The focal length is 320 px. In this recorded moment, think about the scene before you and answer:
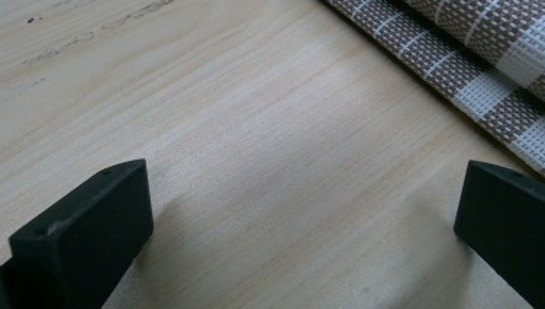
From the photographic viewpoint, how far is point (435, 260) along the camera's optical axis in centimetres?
9.2

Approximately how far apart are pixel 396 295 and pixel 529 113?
0.234 feet

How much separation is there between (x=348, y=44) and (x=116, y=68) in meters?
0.09

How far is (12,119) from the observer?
115mm

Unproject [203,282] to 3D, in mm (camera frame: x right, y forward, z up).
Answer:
(-20, 91, -36)

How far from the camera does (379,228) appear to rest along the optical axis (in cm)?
9.6

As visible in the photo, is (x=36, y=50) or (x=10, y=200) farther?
(x=36, y=50)

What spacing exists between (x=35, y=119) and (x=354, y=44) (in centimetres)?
12.5

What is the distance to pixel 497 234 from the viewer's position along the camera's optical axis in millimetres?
72

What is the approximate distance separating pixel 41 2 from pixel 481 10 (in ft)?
0.58

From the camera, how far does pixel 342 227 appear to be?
9.6cm

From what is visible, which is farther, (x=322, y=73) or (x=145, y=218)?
(x=322, y=73)

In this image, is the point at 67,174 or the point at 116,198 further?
the point at 67,174

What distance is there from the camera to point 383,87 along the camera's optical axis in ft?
0.39

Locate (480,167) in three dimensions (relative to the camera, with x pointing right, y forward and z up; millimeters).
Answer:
(51, 76, -3)

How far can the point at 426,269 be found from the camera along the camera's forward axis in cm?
9.1

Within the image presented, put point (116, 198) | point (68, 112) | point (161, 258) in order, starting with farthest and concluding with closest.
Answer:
point (68, 112) > point (161, 258) > point (116, 198)

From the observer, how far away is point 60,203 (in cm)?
6.2

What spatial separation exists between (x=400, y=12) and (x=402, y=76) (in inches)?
0.95

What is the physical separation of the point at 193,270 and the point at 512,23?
0.385 ft

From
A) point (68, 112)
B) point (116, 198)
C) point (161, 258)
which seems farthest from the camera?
point (68, 112)

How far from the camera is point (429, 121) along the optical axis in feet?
0.37

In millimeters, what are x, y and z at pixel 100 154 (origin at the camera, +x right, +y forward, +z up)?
(-59, 108, 0)
